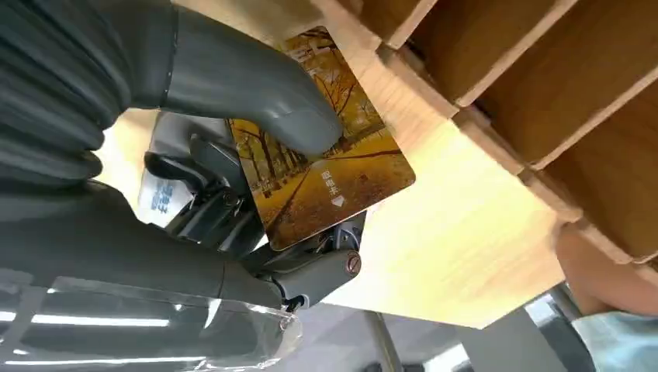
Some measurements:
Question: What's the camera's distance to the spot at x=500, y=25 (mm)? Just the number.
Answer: 83

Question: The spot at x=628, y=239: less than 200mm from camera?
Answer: Yep

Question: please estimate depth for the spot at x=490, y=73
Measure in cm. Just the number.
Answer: 8.0

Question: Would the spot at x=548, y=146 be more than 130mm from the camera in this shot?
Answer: Nope

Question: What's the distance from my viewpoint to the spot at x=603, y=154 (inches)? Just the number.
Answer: 4.6

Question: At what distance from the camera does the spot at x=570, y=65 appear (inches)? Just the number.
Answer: 3.6

